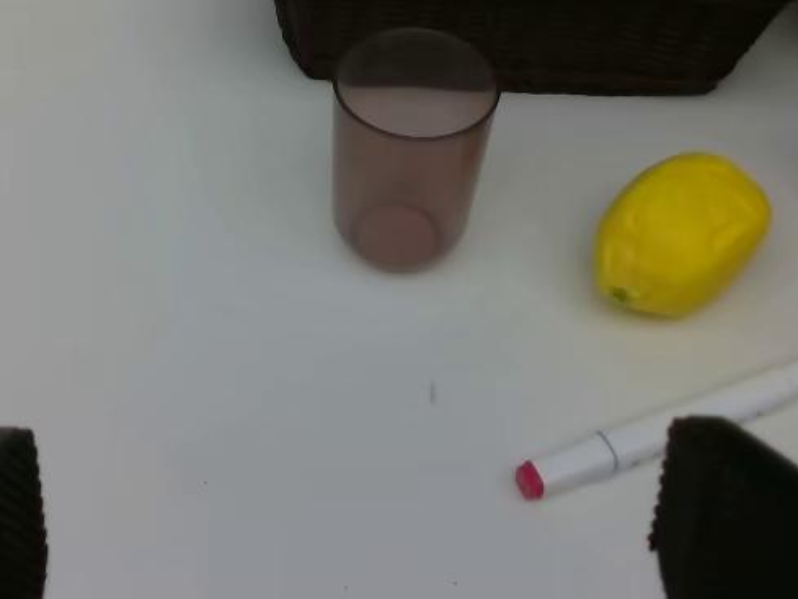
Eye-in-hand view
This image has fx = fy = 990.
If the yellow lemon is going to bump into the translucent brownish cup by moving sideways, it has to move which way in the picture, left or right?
left
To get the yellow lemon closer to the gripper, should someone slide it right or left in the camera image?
left
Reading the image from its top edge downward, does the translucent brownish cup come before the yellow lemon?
yes
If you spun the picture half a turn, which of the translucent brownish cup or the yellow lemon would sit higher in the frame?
the yellow lemon
